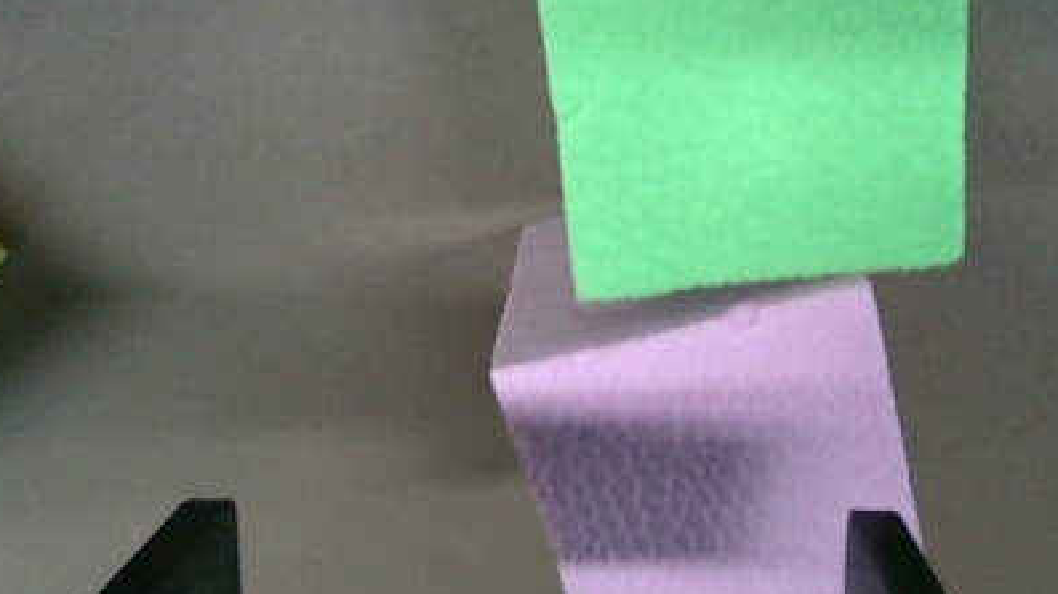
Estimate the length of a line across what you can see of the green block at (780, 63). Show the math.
True size ~ 6.0 cm
Opposite edges: (549, 87), (966, 44)
Apparent size = sqrt((966 - 549)**2 + (87 - 44)**2) = 419 px
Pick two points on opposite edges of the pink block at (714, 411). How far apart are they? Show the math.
True size ~ 5.9 cm
Opposite edges: (521, 452), (889, 374)
Apparent size = sqrt((889 - 521)**2 + (452 - 374)**2) = 376 px
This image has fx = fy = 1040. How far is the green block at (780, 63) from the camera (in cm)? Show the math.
Distance = focal length * true size / apparent size = 1040 * 6.0 / 419 = 14.9 cm
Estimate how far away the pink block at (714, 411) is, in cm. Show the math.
Distance = focal length * true size / apparent size = 1040 * 5.9 / 376 = 16.3 cm
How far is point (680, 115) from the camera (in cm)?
15.0
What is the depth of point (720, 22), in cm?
14.6
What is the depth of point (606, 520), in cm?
16.9
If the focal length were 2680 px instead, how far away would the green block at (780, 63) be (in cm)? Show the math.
Distance = focal length * true size / apparent size = 2680 * 6.0 / 419 = 38.4 cm
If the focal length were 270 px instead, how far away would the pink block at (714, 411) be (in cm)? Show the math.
Distance = focal length * true size / apparent size = 270 * 5.9 / 376 = 4.2 cm
